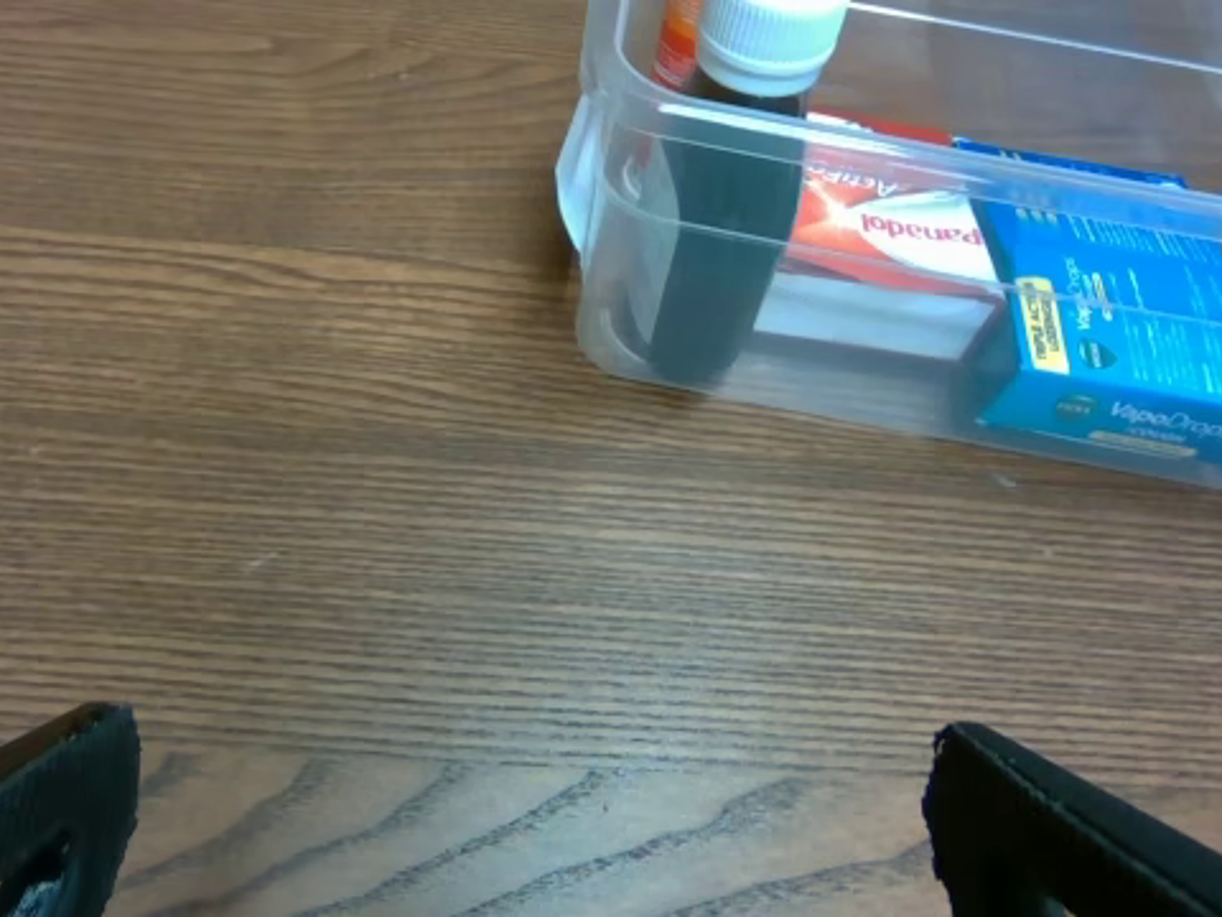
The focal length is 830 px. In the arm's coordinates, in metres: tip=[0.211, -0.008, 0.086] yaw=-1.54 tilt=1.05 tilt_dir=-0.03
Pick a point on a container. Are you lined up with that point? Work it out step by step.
Container: pixel (1169, 85)
Going straight down, the gripper lands at: (475, 874)
Offset right in the picture ≈ 0.215 m
Offset up in the picture ≈ 0.227 m
Picture right, in the arm's axes = (cos(yaw), sin(yaw)) = (cos(-1.54), sin(-1.54)) = (0.031, -1.000)
Picture up, in the arm's axes = (-sin(yaw), cos(yaw)) = (1.000, 0.031)
Move = offset right · picture right + offset up · picture up = 0.215 · (0.031, -1.000) + 0.227 · (1.000, 0.031) = (0.234, -0.208) m
Goal = tip + move = (0.211, -0.008) + (0.234, -0.208) = (0.445, -0.216) m
Distance to move = √(0.234² + (-0.208)²) = 0.313 m
Lined up (within 0.02 m)? 0.313 ≥ 0.02, so no
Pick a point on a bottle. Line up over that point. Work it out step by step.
Bottle: pixel (767, 39)
Going straight down, the gripper lands at: (475, 874)
Offset right in the picture ≈ 0.048 m
Offset up in the picture ≈ 0.141 m
Picture right, in the arm's axes = (cos(yaw), sin(yaw)) = (cos(-1.54), sin(-1.54)) = (0.031, -1.000)
Picture up, in the arm's axes = (-sin(yaw), cos(yaw)) = (1.000, 0.031)
Move = offset right · picture right + offset up · picture up = 0.048 · (0.031, -1.000) + 0.141 · (1.000, 0.031) = (0.142, -0.044) m
Goal = tip + move = (0.211, -0.008) + (0.142, -0.044) = (0.353, -0.052) m
Distance to move = √(0.142² + (-0.044)²) = 0.149 m
Lined up to begin with (within 0.02 m)? 0.149 ≥ 0.02, so no
